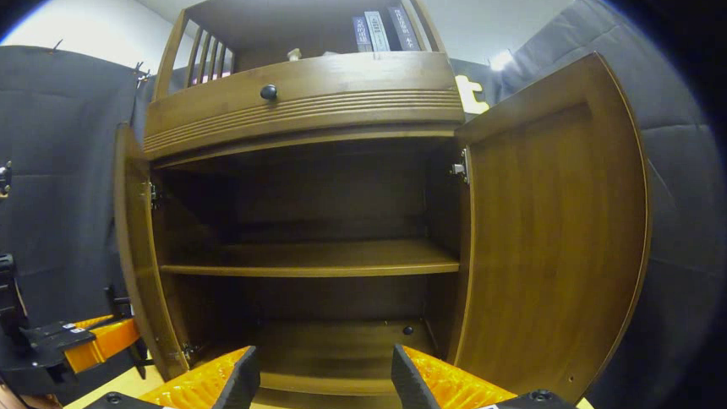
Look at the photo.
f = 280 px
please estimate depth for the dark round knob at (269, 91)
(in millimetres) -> 357 mm
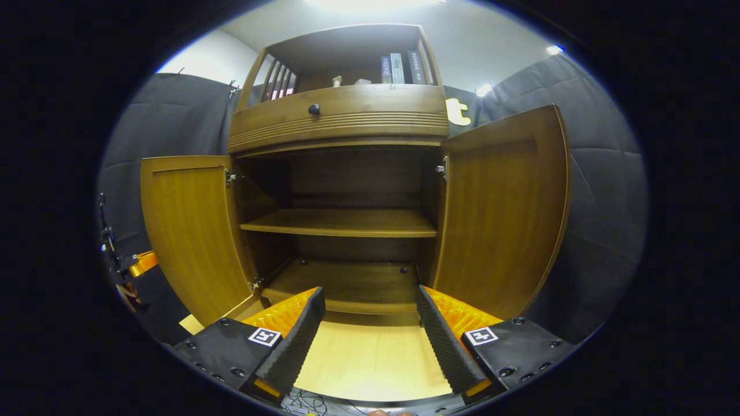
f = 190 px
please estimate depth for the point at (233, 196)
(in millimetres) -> 422 mm
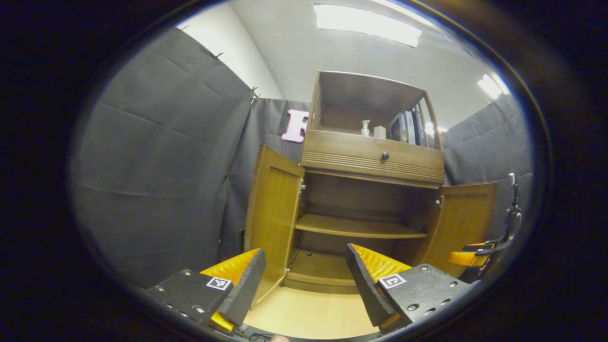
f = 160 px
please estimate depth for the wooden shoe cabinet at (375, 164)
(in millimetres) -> 304 mm
